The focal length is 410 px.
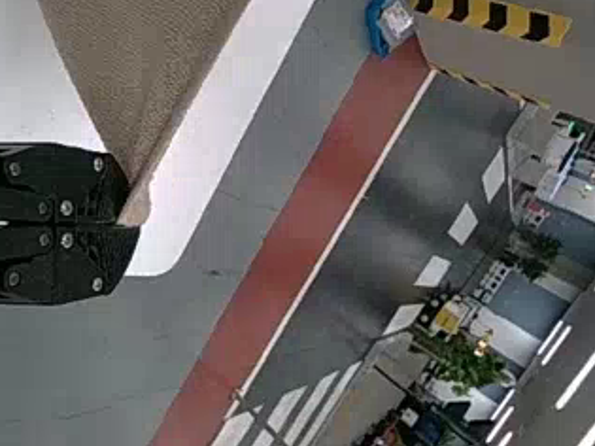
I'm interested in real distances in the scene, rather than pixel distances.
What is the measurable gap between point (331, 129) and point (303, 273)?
115.7 centimetres

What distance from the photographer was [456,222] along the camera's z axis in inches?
256.00

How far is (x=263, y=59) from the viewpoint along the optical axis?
21.02 inches

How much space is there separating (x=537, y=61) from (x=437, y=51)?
0.64 metres

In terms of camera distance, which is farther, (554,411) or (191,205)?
(554,411)

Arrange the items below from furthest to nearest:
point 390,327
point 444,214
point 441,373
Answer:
1. point 441,373
2. point 390,327
3. point 444,214

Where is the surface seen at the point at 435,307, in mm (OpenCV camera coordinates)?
(2846, 1746, 8671)

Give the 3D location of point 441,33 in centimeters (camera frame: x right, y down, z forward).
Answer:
(80.6, -107.3, 234.3)

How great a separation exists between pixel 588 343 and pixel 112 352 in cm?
925.8

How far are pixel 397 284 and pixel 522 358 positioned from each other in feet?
31.78

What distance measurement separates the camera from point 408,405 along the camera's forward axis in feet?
38.30

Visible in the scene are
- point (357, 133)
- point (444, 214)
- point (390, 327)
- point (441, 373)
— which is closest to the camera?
point (357, 133)

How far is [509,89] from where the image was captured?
259.5 cm

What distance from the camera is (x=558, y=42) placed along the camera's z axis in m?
1.86

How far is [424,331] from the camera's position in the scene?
8.50 metres

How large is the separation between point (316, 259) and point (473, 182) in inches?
151.53

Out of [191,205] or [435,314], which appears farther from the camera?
[435,314]

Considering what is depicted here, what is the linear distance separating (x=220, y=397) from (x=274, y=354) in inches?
23.83

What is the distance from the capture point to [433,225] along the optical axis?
555.3cm

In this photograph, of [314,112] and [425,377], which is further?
[425,377]

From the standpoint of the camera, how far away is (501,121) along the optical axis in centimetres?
549.8

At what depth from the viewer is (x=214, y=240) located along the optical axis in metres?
2.03

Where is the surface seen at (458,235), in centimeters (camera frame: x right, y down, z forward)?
(276.4, 21.1, 724.1)
